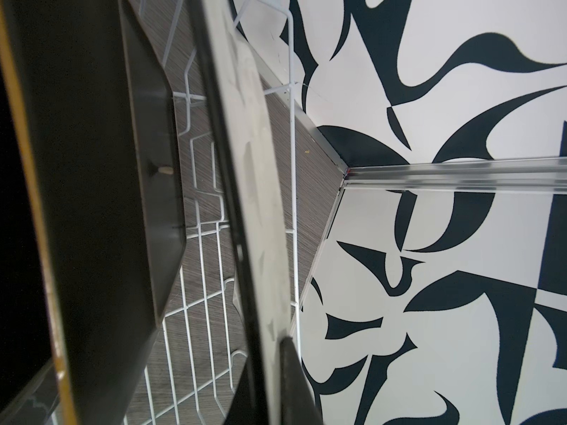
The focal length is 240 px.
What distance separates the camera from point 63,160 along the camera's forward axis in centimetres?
6.4

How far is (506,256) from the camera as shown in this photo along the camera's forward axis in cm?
34.6

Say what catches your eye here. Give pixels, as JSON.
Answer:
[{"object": "dark plate", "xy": [153, 147]}]

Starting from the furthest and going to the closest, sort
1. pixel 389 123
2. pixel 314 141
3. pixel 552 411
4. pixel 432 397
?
pixel 314 141 > pixel 389 123 > pixel 432 397 > pixel 552 411

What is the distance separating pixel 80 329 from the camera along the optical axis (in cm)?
6.9

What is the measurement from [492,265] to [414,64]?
0.280m

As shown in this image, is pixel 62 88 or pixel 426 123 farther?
pixel 426 123

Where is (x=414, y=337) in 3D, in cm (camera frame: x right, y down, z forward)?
(19.8, 17.9, 37.1)

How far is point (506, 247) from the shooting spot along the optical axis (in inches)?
13.78

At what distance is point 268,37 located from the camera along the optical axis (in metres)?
0.334

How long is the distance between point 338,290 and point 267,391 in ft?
1.465

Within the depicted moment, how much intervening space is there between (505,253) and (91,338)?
46.1 cm

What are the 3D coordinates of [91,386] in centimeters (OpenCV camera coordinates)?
(-6.2, 5.3, 7.3)

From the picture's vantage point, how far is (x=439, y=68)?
295 mm

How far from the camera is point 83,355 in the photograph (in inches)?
2.74

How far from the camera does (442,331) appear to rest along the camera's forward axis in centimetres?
35.3

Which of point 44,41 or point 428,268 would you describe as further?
point 428,268

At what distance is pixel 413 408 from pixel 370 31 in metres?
0.463
